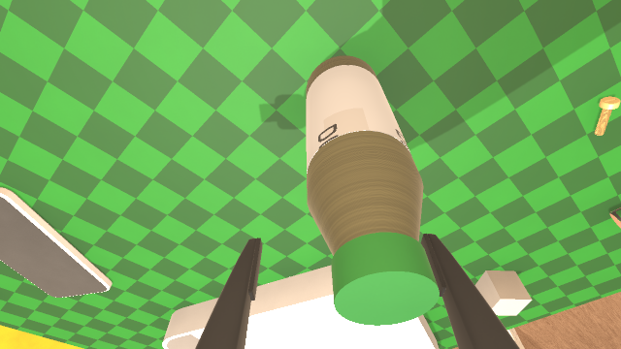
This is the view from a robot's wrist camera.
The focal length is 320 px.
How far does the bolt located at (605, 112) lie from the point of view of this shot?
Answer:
around 20.3 cm
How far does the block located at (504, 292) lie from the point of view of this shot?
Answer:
around 30.7 cm
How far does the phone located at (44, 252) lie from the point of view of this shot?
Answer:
around 28.4 cm
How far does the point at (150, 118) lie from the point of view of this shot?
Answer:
around 20.9 cm
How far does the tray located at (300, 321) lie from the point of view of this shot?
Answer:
around 38.4 cm
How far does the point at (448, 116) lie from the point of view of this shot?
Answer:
around 21.1 cm
